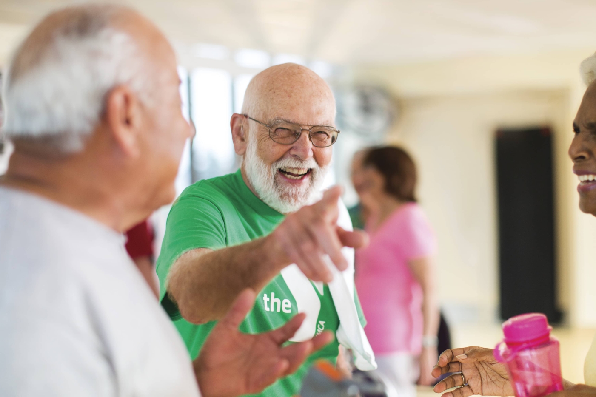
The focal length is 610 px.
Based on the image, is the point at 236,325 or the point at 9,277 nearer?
the point at 9,277

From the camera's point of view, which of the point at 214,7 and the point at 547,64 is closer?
the point at 214,7

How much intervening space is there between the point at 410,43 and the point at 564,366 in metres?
3.62

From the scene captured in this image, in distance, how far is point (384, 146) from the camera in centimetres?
369

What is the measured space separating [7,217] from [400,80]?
7693mm

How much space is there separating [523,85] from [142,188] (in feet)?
24.3

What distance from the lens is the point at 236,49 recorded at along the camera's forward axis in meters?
6.42

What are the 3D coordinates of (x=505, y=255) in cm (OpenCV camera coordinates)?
(264, 73, 778)

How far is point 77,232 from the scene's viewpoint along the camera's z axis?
76 cm

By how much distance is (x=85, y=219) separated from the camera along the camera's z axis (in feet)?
2.55

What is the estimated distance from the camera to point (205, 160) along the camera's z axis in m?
6.82

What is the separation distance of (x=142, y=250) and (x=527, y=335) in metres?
3.30

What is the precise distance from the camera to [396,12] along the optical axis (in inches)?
199

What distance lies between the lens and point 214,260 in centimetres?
111

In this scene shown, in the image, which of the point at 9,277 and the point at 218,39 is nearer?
the point at 9,277

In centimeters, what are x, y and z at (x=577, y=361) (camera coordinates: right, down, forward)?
(271, 158, 591)

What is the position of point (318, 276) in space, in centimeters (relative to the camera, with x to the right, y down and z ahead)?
(3, 11, 88)

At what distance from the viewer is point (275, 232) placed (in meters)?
0.93

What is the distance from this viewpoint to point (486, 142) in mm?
8022

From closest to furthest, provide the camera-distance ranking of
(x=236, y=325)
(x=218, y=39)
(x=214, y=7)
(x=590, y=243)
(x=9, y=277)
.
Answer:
(x=9, y=277) < (x=236, y=325) < (x=214, y=7) < (x=218, y=39) < (x=590, y=243)

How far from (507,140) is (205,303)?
732 cm

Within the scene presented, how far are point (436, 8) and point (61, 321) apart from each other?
15.6ft

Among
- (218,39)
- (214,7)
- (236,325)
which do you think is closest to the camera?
(236,325)
